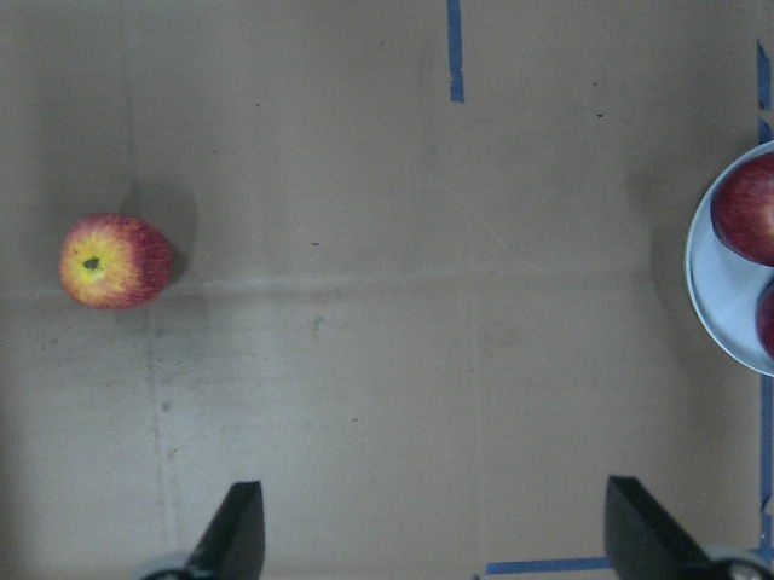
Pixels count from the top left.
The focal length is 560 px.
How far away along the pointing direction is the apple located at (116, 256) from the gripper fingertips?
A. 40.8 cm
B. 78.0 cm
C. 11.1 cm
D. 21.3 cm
D
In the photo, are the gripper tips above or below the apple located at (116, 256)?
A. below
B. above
A
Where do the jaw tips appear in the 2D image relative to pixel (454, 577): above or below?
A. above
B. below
A
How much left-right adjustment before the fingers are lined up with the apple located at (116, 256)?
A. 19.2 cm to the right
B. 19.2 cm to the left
B
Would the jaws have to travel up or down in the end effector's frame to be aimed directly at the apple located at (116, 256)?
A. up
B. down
A
